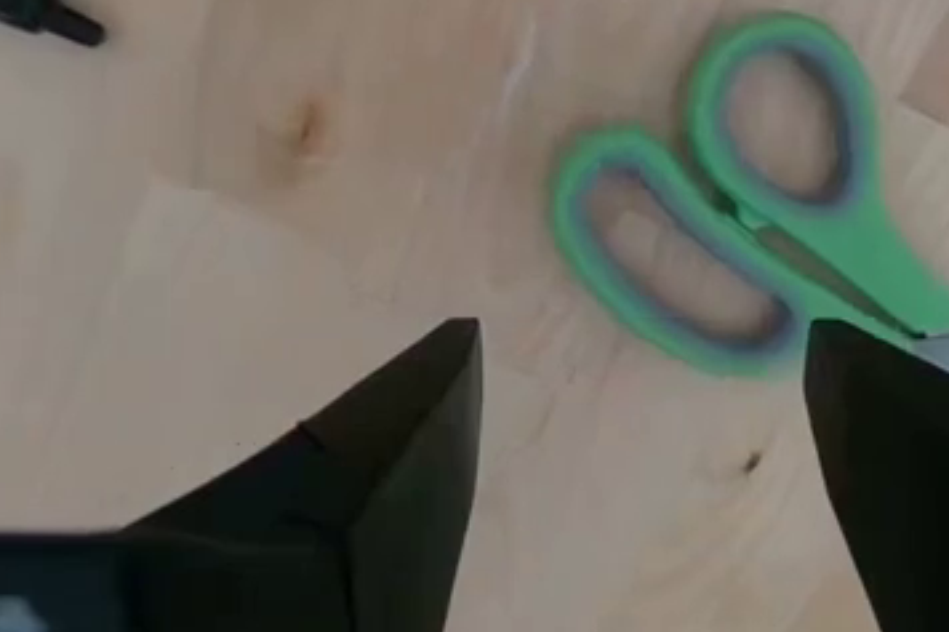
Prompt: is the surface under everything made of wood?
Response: yes, it looks like wood

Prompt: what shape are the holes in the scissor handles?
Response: they're rounded ovals, one of them longer and more stretched out.

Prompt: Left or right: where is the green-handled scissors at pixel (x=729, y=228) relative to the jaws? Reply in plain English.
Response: I'd say right.

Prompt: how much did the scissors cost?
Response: can't tell from the photo

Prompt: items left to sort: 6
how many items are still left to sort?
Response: there are 6 items left to sort.

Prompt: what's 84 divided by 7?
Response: 84 divided by 7 is 12.

